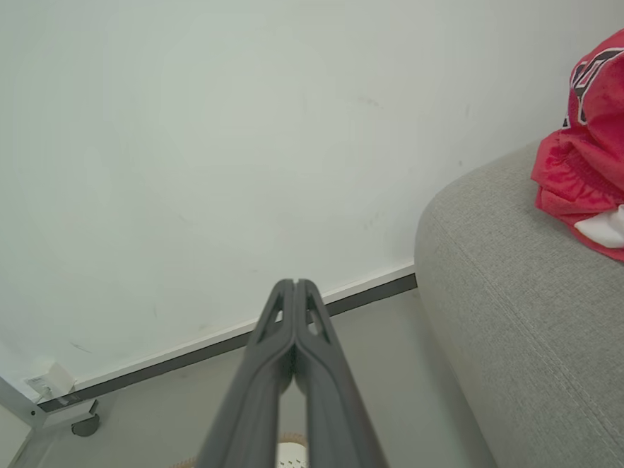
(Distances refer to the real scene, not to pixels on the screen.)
(1) How far are the point at (473, 66) and the point at (268, 150) from each other? A rough figure will do. Reply in plain English.
Solution: Straight-line distance, the point at (473, 66) to the point at (268, 150): 376 millimeters.
(2) What's the range from the camera to the point at (268, 150)? A rough figure will do. Reply in plain English.
Solution: In camera coordinates, the point at (268, 150) has a depth of 659 millimeters.
(3) how far away is the point at (607, 262) from the point at (350, 107)
A rough figure will do. Reply in plain English.
Solution: Taking depth into account, the point at (350, 107) and the point at (607, 262) are 480 millimeters apart.
(4) How far apart are the point at (562, 277) and the point at (561, 313) in real space, point to point? A rough figure will do. Reply in plain English.
Solution: distance from the point at (562, 277) to the point at (561, 313) is roughly 31 millimeters
